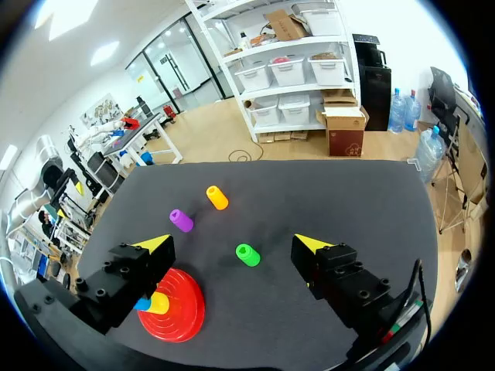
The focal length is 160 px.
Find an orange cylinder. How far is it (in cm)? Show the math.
Pixel: (217, 197)
Endpoints: (209, 187), (225, 208)
Apparent size = √((225 − 209)² + (208 − 187)²) = 26 px
True size ≈ 6.0 cm
Depth = focal length × true size ÷ apparent size = 160 × 6.0 ÷ 26 = 36.9 cm
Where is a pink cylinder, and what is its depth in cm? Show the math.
Pixel: (184, 223)
Endpoints: (171, 211), (191, 229)
Apparent size = √((191 − 171)² + (229 − 211)²) = 27 px
True size ≈ 6.2 cm
Depth = focal length × true size ÷ apparent size = 160 × 6.2 ÷ 27 = 36.7 cm
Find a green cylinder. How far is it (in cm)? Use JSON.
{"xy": [244, 251], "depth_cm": 24.4}
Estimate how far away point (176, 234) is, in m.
0.372
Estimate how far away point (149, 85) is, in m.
3.457
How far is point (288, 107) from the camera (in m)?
1.397
